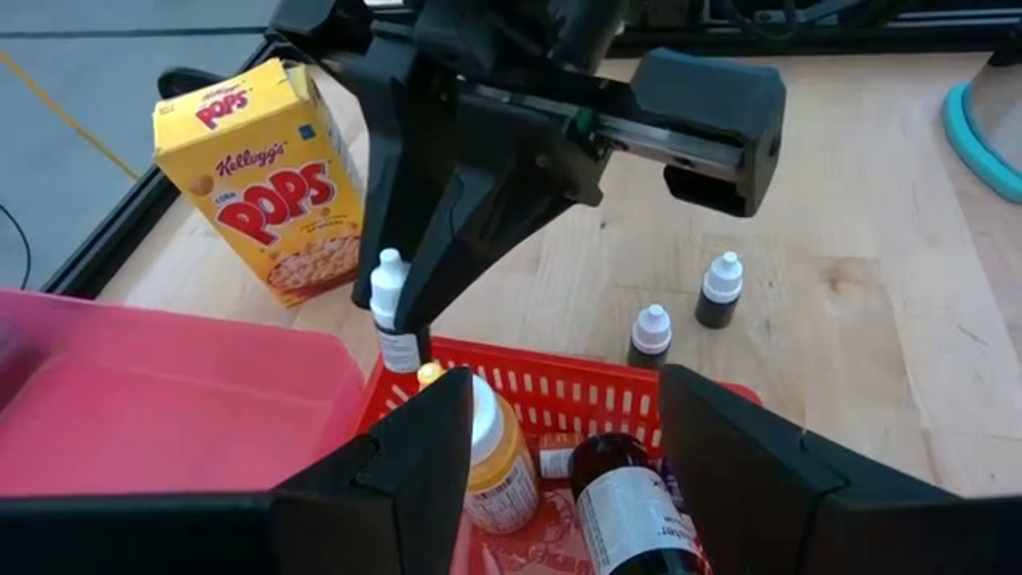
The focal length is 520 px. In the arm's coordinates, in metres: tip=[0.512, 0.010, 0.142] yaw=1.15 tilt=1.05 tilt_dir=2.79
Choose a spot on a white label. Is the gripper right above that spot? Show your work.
White label: pixel (631, 511)
Going straight down, the gripper lands at: (578, 524)
Gap right in the picture ≈ 0.019 m
Gap up in the picture ≈ 0.000 m
Picture right, in the arm's axes = (cos(yaw), sin(yaw)) = (cos(1.15), sin(1.15)) = (0.408, 0.913)
Picture up, in the arm's axes = (-sin(yaw), cos(yaw)) = (-0.913, 0.408)
Move = gap right × picture right + gap up × picture up = 0.019 × (0.408, 0.913) + 0.000 × (-0.913, 0.408) = (0.008, 0.017) m
Target = tip + move = (0.512, 0.010) + (0.008, 0.017) = (0.520, 0.027) m
Length of the move = √(0.008² + 0.017²) = 0.019 m
Lined up (within 0.02 m)? 0.019 < 0.02, so yes
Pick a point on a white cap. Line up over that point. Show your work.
White cap: pixel (486, 414)
Going straight down, the gripper lands at: (578, 524)
Gap right in the picture ≈ -0.024 m
Gap up in the picture ≈ 0.015 m
Picture right, in the arm's axes = (cos(yaw), sin(yaw)) = (cos(1.15), sin(1.15)) = (0.408, 0.913)
Picture up, in the arm's axes = (-sin(yaw), cos(yaw)) = (-0.913, 0.408)
Move = gap right × picture right + gap up × picture up = -0.024 × (0.408, 0.913) + 0.015 × (-0.913, 0.408) = (-0.023, -0.016) m
Target = tip + move = (0.512, 0.010) + (-0.023, -0.016) = (0.489, -0.006) m
Length of the move = √((-0.023)² + (-0.016)²) = 0.028 m
Lined up already (within 0.02 m)? 0.028 ≥ 0.02, so no
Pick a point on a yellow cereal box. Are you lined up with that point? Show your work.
Yellow cereal box: pixel (272, 176)
Going straight down, the gripper lands at: (578, 524)
Gap right in the picture ≈ -0.135 m
Gap up in the picture ≈ 0.147 m
Picture right, in the arm's axes = (cos(yaw), sin(yaw)) = (cos(1.15), sin(1.15)) = (0.408, 0.913)
Picture up, in the arm's axes = (-sin(yaw), cos(yaw)) = (-0.913, 0.408)
Move = gap right × picture right + gap up × picture up = -0.135 × (0.408, 0.913) + 0.147 × (-0.913, 0.408) = (-0.189, -0.063) m
Target = tip + move = (0.512, 0.010) + (-0.189, -0.063) = (0.323, -0.053) m
Length of the move = √((-0.189)² + (-0.063)²) = 0.199 m
Lined up (within 0.02 m)? 0.199 ≥ 0.02, so no
